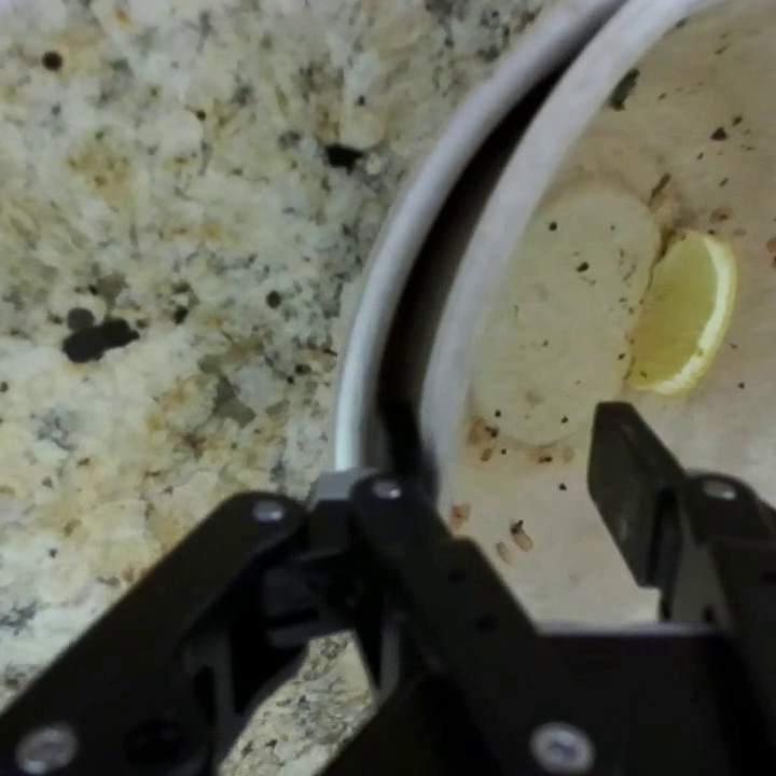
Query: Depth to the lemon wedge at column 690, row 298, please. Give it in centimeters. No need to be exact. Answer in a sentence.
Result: The lemon wedge at column 690, row 298 appears at a camera distance of 25 centimeters.
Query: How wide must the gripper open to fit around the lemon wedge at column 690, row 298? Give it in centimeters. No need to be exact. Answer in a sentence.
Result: For the lemon wedge at column 690, row 298, the width is 3 centimeters.
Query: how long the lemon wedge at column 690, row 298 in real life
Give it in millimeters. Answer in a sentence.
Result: The real-world length of the lemon wedge at column 690, row 298 comes to approximately 53 millimeters.
